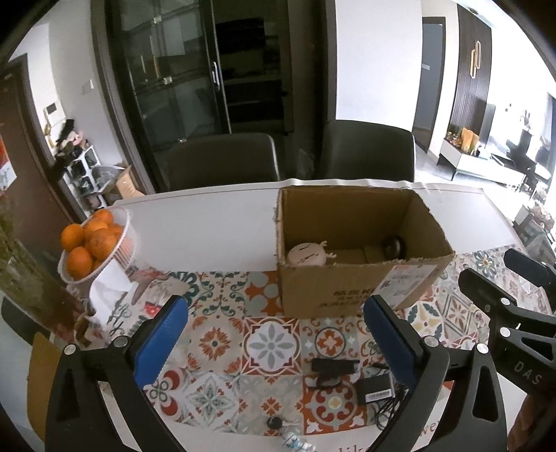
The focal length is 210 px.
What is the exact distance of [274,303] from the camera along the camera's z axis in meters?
0.358

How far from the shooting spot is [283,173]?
1.801 meters

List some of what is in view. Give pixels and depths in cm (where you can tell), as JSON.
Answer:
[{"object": "open cardboard box", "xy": [348, 289], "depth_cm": 25.4}, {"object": "round pink toy", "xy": [308, 255], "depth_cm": 35.9}, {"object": "tangled cable", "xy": [375, 391]}]

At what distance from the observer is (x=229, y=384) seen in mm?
265

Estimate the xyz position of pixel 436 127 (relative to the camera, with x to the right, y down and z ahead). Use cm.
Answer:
(211.4, -143.5, 192.7)

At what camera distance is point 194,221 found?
51.6 centimetres

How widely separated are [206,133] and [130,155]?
654 millimetres

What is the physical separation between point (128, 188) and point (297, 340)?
5.769 feet

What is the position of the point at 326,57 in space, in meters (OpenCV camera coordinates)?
(0.298, -1.055, 0.908)

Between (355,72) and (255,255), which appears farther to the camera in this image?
(355,72)

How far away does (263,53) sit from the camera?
6.829ft

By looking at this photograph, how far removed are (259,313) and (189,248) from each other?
225 millimetres

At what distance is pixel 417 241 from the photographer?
0.303 meters

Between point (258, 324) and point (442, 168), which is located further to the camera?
point (442, 168)

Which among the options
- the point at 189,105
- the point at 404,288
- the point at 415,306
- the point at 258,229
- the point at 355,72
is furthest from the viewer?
the point at 189,105

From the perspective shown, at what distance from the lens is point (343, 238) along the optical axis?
1.288ft

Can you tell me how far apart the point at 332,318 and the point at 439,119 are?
2.994m

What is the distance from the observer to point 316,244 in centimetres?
37.9
